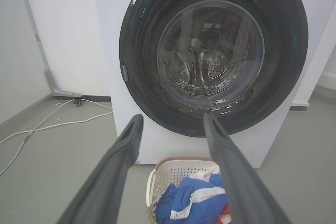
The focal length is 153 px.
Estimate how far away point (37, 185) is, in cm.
57.0
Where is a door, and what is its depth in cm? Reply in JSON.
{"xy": [285, 62], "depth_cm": 39.8}
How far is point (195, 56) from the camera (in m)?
0.47
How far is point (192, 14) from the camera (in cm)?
39.4
